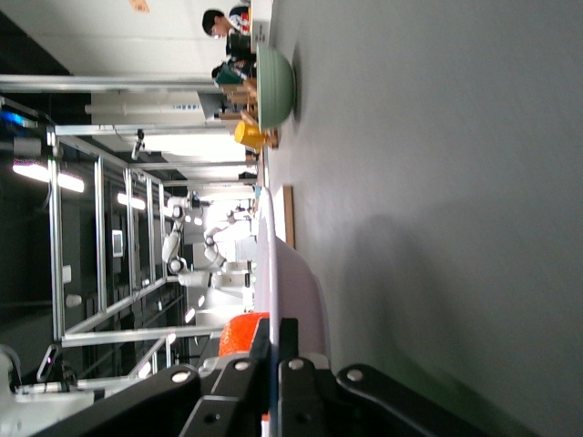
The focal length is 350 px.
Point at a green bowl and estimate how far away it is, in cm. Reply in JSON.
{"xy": [276, 77], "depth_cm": 51.9}
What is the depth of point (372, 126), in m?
0.212
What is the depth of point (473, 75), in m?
0.114
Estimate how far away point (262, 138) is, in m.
0.970
